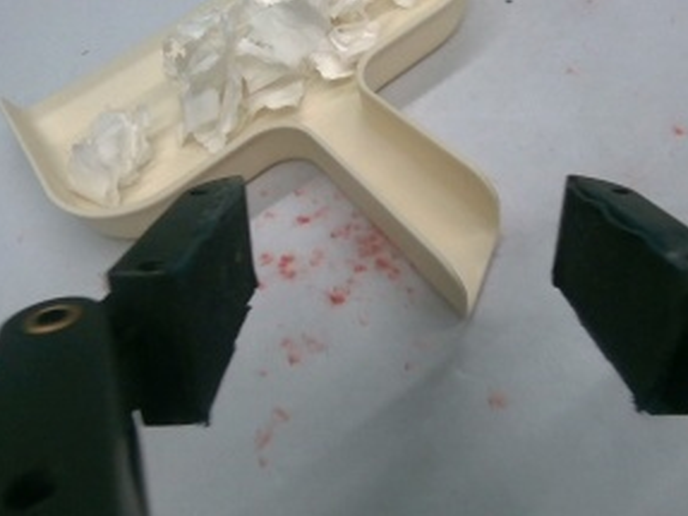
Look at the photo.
Does point x=152, y=61 lie farther from the camera than point x=432, y=212?
=> yes
Depth estimate for point x=593, y=174, please. In millimetres, please.
=> ~157 mm
Point x=641, y=320 is how far from the camera (millimetres)?
=> ~80 mm
